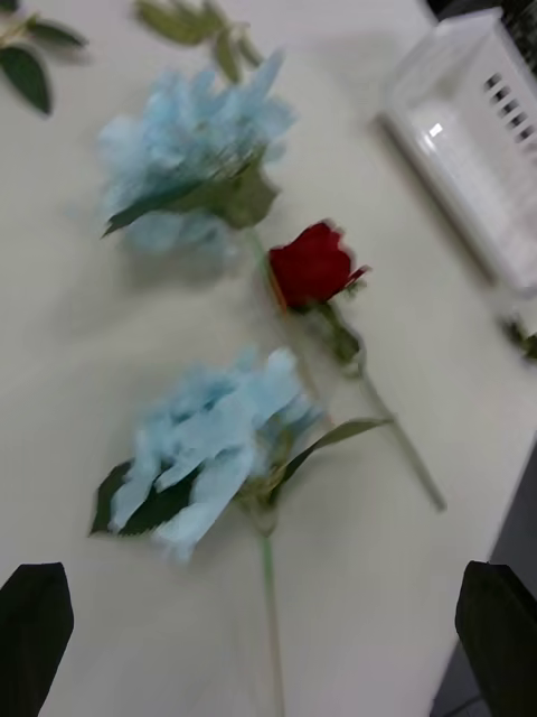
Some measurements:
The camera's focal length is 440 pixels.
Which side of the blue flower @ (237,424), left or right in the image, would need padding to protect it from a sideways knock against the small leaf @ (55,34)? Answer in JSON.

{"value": "left"}

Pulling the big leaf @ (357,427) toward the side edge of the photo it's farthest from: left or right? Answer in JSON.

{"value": "left"}

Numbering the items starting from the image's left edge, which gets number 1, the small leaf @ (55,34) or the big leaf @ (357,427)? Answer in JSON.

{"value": "the small leaf"}

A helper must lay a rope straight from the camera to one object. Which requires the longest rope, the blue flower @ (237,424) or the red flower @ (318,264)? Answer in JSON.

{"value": "the red flower"}

